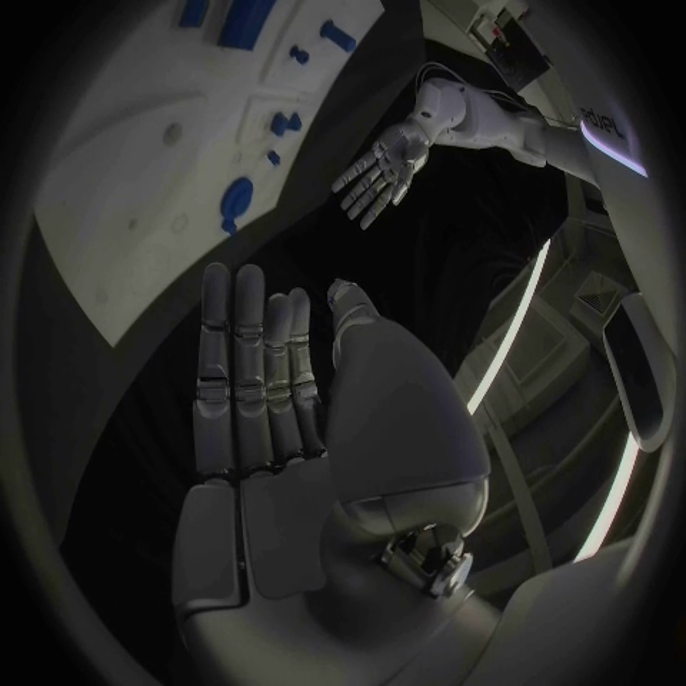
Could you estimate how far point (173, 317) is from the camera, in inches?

approx. 12.1in

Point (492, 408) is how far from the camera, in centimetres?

approx. 172.4cm

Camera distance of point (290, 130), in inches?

approx. 9.3in

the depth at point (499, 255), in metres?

approx. 0.969m

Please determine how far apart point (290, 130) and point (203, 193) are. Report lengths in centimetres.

approx. 16.5cm

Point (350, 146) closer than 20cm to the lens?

nope

